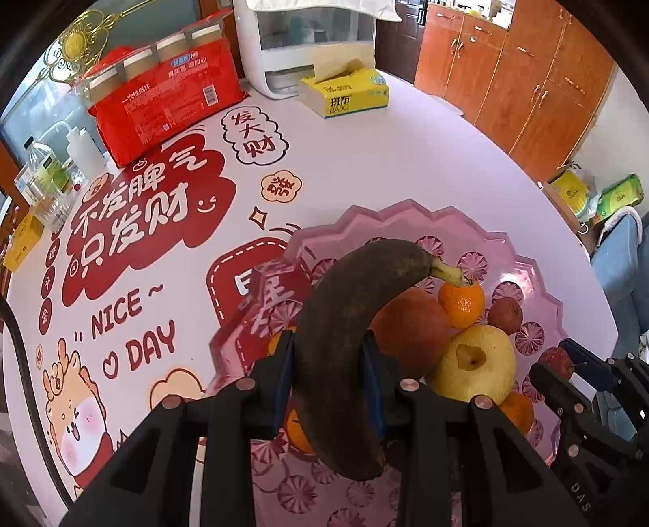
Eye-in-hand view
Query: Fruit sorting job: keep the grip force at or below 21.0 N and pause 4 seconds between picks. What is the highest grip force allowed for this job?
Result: The highest grip force allowed is 21.0 N.
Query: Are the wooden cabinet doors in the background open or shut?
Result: They are shut.
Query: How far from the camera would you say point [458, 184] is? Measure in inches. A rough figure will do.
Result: Roughly 11 inches
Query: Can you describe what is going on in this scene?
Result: Black gripper fingers are reaching over a round table and are positioned around a dark banana above a pink bowl of fruit. The table has a white cover with red cartoon designs and lettering, and a red package and a yellow box sit near its far edge. Wooden cabinets stand in the background.
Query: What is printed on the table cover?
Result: It has red Chinese lettering, the English words "NICE DAY" and cartoon drawings on a white background.
